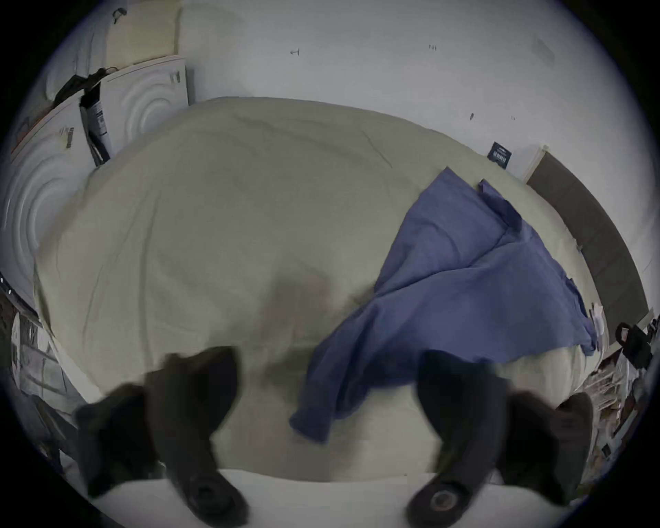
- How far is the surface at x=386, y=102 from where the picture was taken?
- That's 28.4 inches.
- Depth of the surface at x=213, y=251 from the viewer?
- Looks like 6.3 inches.
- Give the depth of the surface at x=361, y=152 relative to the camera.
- Approximately 12.4 inches.
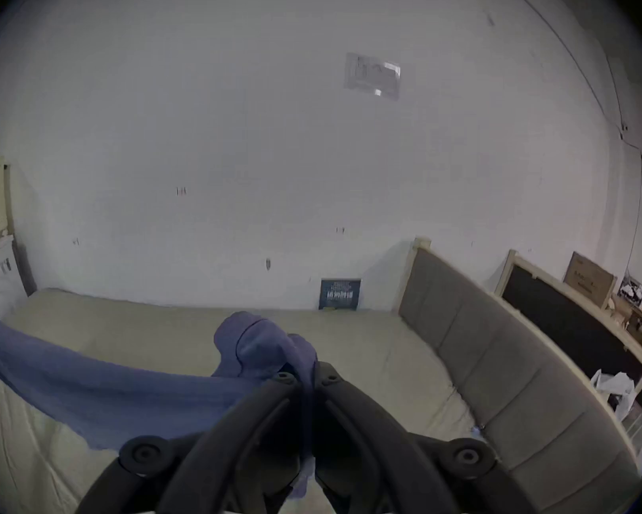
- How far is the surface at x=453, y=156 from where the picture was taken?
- That's 32.2 inches.
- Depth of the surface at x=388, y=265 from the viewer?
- Looks like 37.2 inches.
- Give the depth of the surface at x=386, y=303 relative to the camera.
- Approximately 40.0 inches.
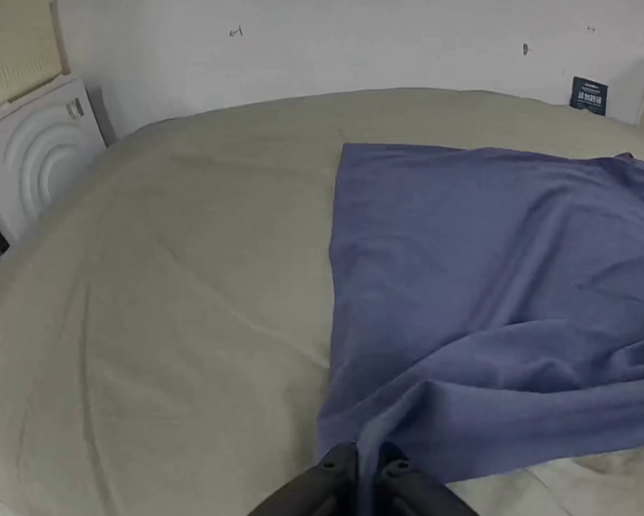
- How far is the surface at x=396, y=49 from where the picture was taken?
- That's 35.4 inches.
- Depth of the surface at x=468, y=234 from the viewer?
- Looks like 10.2 inches.
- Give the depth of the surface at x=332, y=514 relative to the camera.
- Approximately 2.5 inches.
